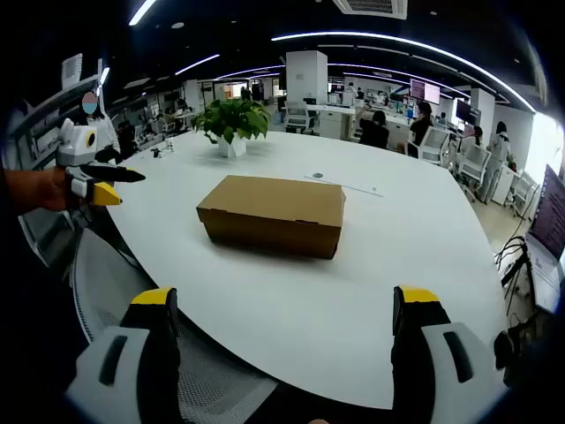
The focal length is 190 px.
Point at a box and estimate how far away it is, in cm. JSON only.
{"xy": [283, 215], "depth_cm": 33.9}
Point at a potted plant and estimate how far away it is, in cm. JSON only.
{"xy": [234, 119], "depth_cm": 73.8}
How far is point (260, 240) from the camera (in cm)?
38.1
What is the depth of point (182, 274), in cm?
33.3
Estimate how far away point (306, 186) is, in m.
0.424
